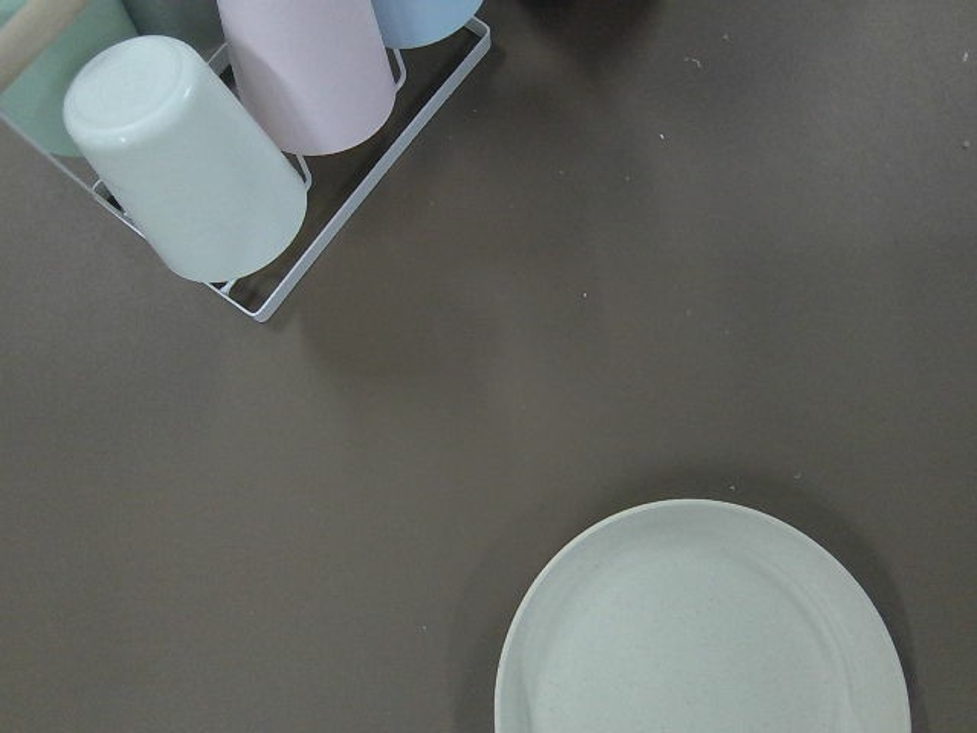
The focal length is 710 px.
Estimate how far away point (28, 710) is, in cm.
37.5
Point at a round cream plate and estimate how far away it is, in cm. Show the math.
Pixel: (702, 626)
Edge pixels: (515, 616), (880, 616)
Size in pixels = 880 - 515 = 365 px
Real size ~ 18.3 cm
Distance = focal length * real size / size in pixels = 710 * 18.3 / 365 = 35.6 cm
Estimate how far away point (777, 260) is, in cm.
41.1
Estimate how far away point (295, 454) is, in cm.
39.8
